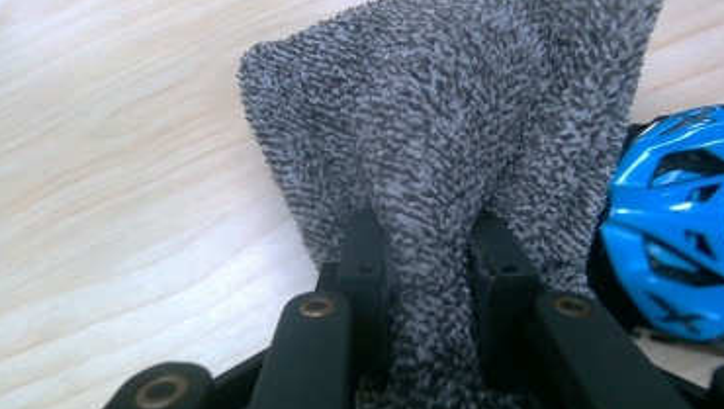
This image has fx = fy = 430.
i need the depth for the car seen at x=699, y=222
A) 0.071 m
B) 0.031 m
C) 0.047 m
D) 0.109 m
D) 0.109 m
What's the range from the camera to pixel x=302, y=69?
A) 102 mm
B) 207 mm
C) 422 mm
A) 102 mm
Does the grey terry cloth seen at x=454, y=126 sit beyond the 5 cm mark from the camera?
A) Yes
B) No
A) Yes
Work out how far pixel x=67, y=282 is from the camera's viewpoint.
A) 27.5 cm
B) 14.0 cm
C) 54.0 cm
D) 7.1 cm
B) 14.0 cm
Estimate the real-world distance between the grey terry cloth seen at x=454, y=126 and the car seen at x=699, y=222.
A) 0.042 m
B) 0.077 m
B) 0.077 m
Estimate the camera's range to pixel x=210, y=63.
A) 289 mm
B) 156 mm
B) 156 mm
